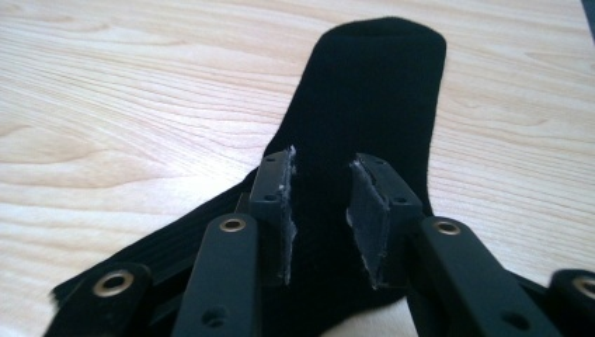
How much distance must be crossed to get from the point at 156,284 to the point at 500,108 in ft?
0.65

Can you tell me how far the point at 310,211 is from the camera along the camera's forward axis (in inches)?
5.05

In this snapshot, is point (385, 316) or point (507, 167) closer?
point (385, 316)

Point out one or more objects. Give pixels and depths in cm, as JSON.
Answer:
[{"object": "sock", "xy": [379, 84], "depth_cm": 18.4}]

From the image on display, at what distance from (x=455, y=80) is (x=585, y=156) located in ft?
0.26

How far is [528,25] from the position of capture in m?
0.22

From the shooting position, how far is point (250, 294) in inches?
2.07

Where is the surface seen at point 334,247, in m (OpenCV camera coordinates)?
(0.014, 0.029, 0.114)

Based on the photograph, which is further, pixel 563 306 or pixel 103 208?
pixel 103 208

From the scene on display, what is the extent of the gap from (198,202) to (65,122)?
100 mm

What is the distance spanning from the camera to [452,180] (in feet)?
0.50

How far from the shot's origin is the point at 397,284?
3.09 inches

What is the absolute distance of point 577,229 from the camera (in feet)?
0.45

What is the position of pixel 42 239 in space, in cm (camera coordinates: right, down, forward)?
(-11.5, 3.2, 13.7)

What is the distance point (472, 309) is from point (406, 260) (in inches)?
1.02

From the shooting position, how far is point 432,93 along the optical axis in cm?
18.3

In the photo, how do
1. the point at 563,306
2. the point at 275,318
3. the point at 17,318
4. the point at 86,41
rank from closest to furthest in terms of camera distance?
1. the point at 563,306
2. the point at 275,318
3. the point at 17,318
4. the point at 86,41

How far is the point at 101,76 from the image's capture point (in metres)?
0.19
